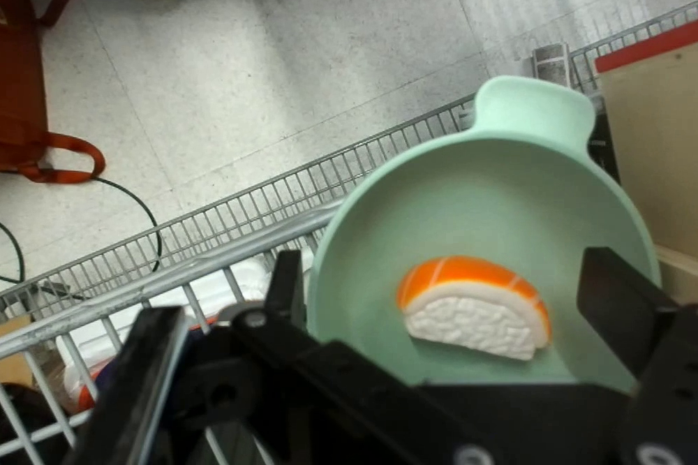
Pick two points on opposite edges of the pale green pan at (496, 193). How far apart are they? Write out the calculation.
Actual size ≈ 10.2 cm
Edge pixels: (329, 225), (648, 236)
Size in the image = √((648 − 329)² + (236 − 225)²) = 319 px
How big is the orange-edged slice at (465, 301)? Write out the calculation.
Actual size ≈ 5.6 cm
Edge pixels: (398, 287), (549, 319)
Size in the image = √((549 − 398)² + (319 − 287)²) = 154 px
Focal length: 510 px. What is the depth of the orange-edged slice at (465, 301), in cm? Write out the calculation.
Depth = focal length × actual size / size in the image = 510 × 5.6 / 154 = 18.5 cm
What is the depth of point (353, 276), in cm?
19.3
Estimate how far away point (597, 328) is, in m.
0.152
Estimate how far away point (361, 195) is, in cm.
16.9
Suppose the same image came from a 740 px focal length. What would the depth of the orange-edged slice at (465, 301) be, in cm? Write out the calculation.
Depth = focal length × actual size / size in the image = 740 × 5.6 / 154 = 26.9 cm
